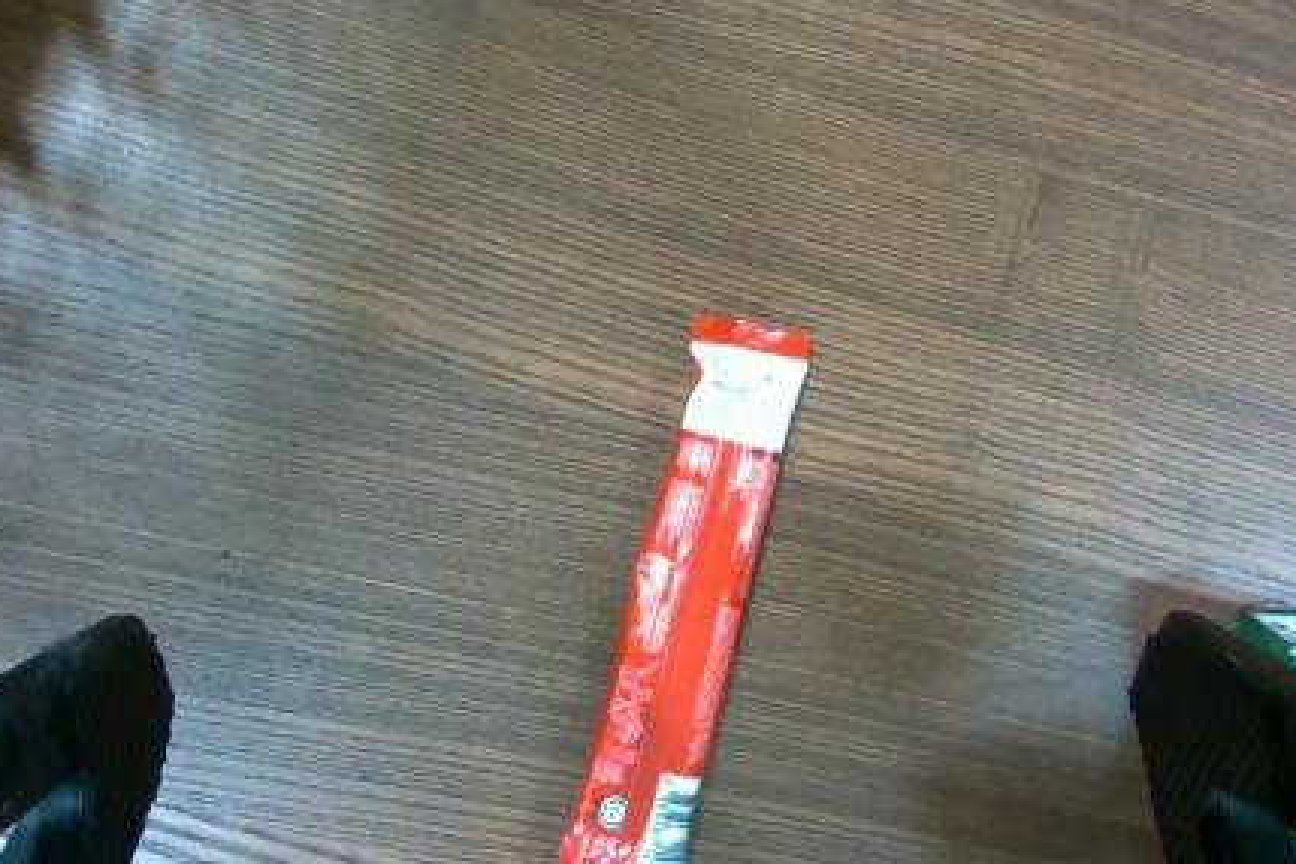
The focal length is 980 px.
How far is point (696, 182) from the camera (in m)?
0.265
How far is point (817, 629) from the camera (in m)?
0.259
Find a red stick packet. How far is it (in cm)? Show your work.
Location: (753, 361)
Opposite edges: (636, 586), (741, 613)
Size in pixels = sqrt((741 - 636)^2 + (613 - 586)^2) = 108 px
Physical size ≈ 2.8 cm
Distance = focal length * physical size / size in pixels = 980 * 2.8 / 108 = 25.4 cm
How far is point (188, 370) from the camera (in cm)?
24.4
